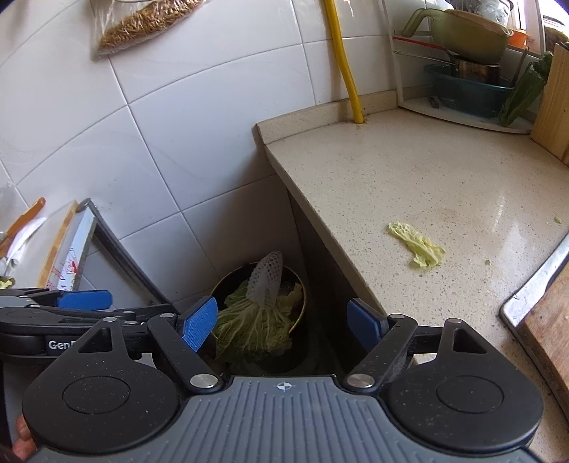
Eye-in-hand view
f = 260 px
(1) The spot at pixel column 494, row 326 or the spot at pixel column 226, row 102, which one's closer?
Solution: spot at pixel column 494, row 326
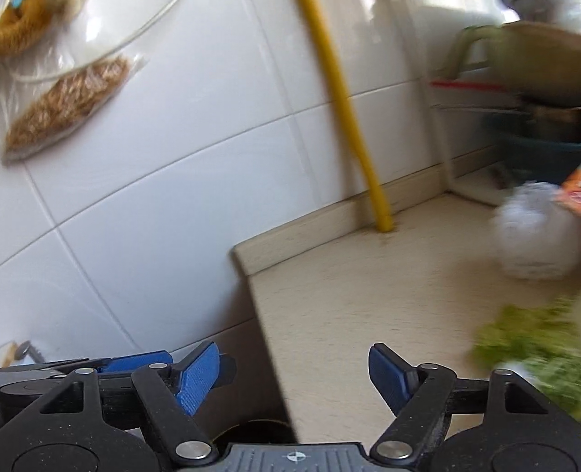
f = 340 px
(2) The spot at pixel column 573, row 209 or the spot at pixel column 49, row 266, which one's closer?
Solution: spot at pixel column 573, row 209
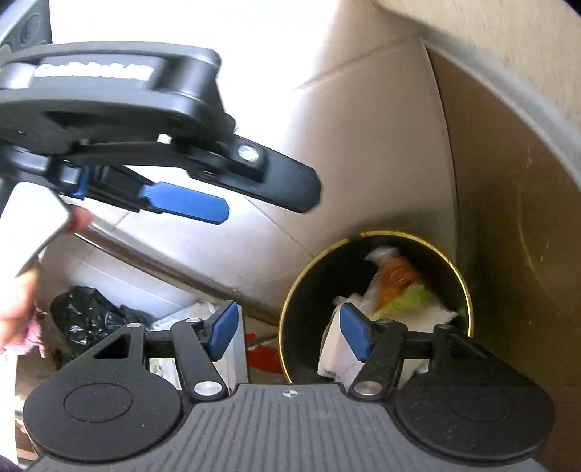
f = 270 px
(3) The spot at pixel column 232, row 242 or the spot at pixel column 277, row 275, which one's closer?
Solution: spot at pixel column 232, row 242
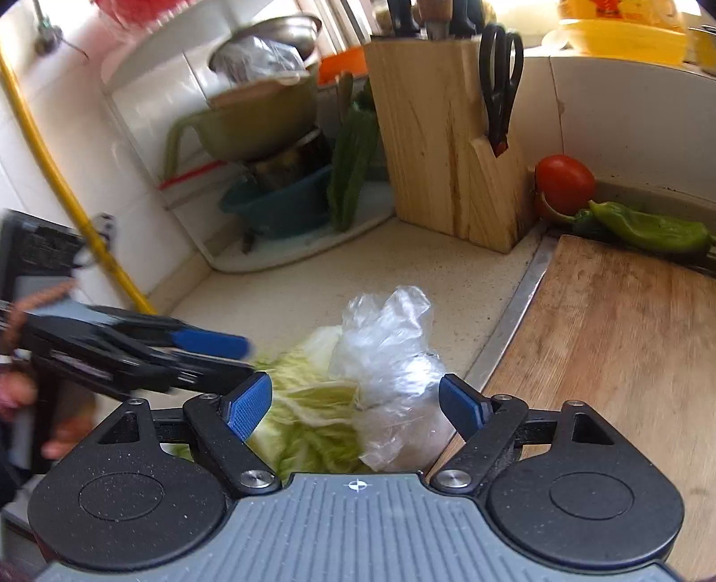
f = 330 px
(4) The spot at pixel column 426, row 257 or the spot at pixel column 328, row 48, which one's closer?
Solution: spot at pixel column 426, row 257
